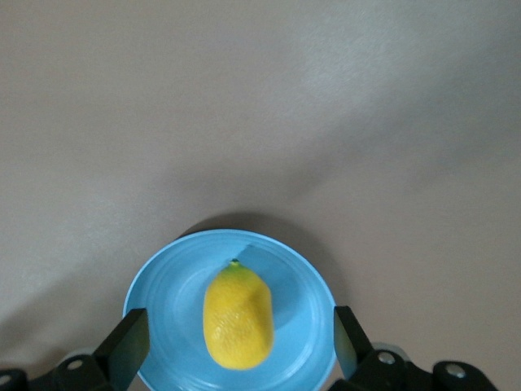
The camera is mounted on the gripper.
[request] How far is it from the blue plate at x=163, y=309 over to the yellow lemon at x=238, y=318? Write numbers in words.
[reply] Ten centimetres
